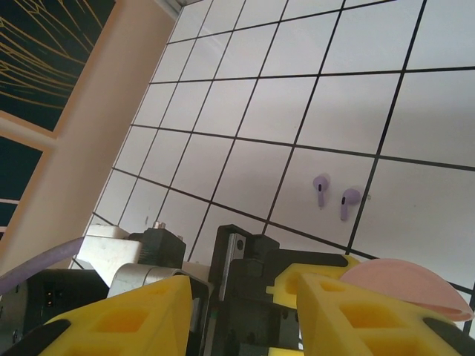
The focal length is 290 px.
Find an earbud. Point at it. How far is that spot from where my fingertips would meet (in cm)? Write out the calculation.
Where the fingertips would meet: at (243, 289), depth ~ 9.3 cm
Earbud: at (352, 196), depth ~ 29.6 cm
Forward = object depth - fingertip depth = 29.6 - 9.3 = 20.3 cm
Right of the fingertips ~ 11.4 cm
Down from the fingertips ~ -1.8 cm
Distance = sqrt(forward**2 + right**2 + down**2) = sqrt(20.3**2 + 11.4**2 + (-1.8)**2) = 23.4 cm
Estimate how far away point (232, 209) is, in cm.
39.1
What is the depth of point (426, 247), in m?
0.25
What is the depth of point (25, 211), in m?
0.57
